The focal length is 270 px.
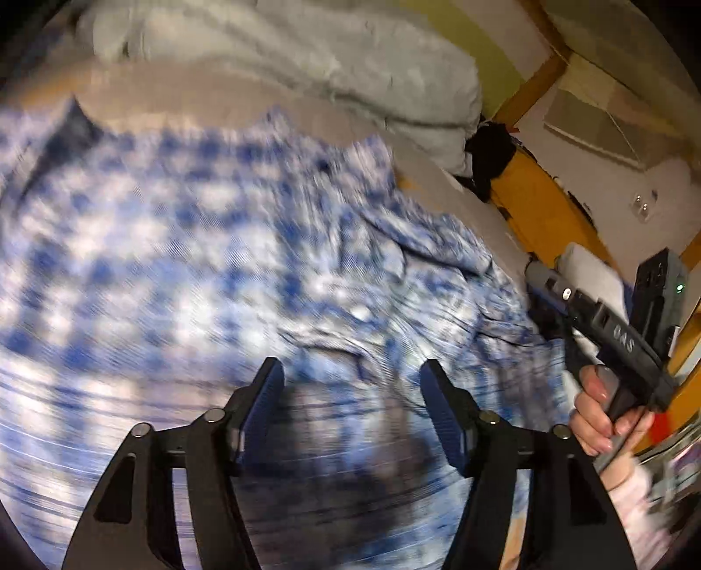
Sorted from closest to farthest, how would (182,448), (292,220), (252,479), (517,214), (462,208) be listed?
(182,448), (252,479), (292,220), (462,208), (517,214)

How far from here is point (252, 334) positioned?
0.426 feet

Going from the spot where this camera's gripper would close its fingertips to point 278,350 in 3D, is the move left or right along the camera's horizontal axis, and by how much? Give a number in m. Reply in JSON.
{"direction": "left", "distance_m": 0.036}

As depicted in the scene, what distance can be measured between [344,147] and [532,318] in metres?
0.40

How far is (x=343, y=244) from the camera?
209mm

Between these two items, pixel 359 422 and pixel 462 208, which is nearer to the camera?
pixel 359 422

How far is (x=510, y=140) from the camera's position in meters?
0.77

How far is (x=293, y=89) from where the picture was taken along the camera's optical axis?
0.42 m

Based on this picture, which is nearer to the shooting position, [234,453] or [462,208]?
[234,453]

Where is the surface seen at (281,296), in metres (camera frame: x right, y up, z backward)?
(-0.038, -0.002, -0.153)

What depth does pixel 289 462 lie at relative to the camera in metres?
0.10

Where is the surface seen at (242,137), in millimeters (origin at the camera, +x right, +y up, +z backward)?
(-112, 164, -235)

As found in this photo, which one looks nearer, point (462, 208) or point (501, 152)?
point (462, 208)

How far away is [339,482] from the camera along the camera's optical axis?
10.8 cm

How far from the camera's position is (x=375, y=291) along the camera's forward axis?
19.7cm

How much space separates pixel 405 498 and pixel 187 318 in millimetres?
151

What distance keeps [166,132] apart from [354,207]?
0.21 meters

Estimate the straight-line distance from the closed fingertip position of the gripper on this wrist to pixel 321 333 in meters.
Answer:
0.03

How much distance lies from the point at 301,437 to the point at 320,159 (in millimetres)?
269

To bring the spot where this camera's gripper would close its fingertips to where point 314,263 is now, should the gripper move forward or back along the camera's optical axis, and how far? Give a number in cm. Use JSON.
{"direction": "forward", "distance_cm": 5.2}

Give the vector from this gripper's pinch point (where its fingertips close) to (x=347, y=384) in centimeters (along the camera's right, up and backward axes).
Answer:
(0.0, -1.7, -1.3)

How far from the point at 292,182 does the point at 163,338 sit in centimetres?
17.6

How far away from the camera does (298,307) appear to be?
0.15 m

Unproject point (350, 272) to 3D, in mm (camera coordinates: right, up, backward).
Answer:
(1, 15, -195)

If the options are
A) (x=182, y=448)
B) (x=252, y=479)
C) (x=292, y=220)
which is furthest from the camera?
(x=292, y=220)

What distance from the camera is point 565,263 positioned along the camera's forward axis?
1.416ft

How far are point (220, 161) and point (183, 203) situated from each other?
0.233 ft
